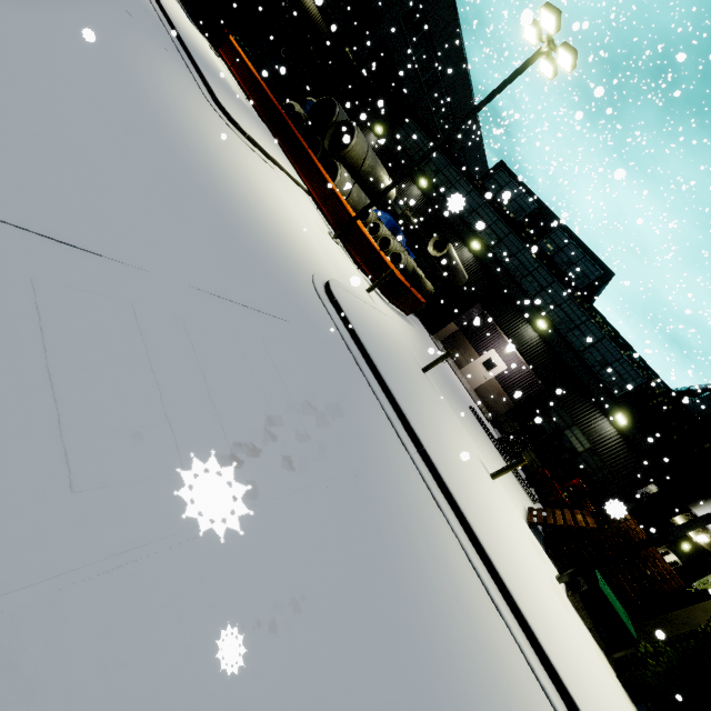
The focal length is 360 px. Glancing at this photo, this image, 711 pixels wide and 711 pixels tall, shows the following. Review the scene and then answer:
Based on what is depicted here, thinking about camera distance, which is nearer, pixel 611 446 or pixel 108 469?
pixel 108 469

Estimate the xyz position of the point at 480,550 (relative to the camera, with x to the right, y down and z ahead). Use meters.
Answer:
(2.43, 3.80, 6.93)

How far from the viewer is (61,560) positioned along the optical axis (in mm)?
2043

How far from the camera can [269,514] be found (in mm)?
3461

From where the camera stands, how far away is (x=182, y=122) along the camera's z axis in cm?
861

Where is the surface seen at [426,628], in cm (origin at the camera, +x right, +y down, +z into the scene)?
(86, 334, 436)

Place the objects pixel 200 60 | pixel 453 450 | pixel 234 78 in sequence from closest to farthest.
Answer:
pixel 453 450 → pixel 200 60 → pixel 234 78

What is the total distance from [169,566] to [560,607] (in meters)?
10.0

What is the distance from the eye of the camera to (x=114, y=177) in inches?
190

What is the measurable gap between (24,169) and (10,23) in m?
3.54

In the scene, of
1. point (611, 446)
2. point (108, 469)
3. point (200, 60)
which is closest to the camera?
point (108, 469)

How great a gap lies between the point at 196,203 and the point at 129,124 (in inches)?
65.5

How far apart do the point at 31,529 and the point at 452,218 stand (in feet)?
79.0

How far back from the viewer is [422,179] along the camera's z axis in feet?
77.6

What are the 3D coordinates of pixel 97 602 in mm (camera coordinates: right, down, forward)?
(-1487, 1423, 2047)

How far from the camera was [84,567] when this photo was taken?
2.10 m

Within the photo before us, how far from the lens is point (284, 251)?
898cm

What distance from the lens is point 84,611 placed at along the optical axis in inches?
78.0

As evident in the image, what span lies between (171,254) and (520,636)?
332 inches

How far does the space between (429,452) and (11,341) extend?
686cm

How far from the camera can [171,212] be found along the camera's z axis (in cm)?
548

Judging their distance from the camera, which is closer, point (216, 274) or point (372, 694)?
point (372, 694)

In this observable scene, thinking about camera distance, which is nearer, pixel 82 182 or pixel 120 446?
pixel 120 446
